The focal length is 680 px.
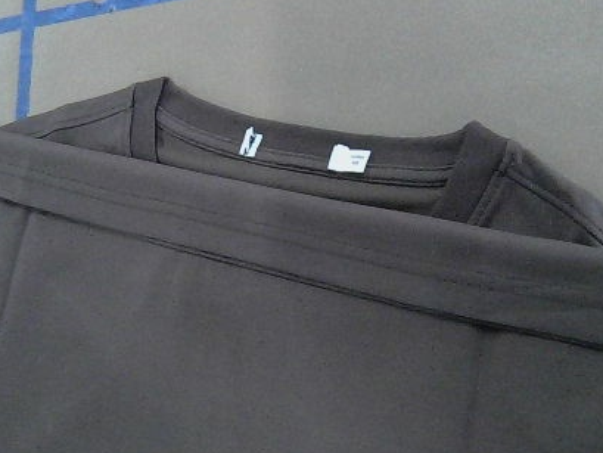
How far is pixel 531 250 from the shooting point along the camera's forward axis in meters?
0.298

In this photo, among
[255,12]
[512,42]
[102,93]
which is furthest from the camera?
[102,93]

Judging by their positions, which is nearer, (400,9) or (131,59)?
(400,9)

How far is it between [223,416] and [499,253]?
0.510ft

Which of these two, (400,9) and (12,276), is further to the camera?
(12,276)

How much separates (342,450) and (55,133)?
0.245m

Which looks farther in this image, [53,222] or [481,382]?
[53,222]

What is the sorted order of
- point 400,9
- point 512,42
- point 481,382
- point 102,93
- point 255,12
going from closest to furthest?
point 481,382 < point 512,42 < point 400,9 < point 255,12 < point 102,93

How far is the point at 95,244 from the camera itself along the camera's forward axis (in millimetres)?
378

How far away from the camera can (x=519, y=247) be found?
0.300 meters

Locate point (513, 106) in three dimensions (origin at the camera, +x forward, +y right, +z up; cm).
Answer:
(31.9, 9.7, 5.4)

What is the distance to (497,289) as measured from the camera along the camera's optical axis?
302 mm

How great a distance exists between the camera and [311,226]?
0.334 meters

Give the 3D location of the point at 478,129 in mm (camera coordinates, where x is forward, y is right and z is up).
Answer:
(318, 81, 44)

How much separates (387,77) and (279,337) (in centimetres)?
13.8

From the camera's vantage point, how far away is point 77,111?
0.399 meters

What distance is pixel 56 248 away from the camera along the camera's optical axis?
0.387 meters

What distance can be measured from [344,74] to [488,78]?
0.231ft

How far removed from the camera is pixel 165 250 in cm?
36.2

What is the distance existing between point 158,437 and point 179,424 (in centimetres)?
1.4

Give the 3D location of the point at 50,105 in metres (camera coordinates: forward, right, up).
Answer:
(0.409, -0.150, 0.072)

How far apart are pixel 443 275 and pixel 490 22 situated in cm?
12.1

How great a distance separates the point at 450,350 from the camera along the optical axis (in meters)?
0.307
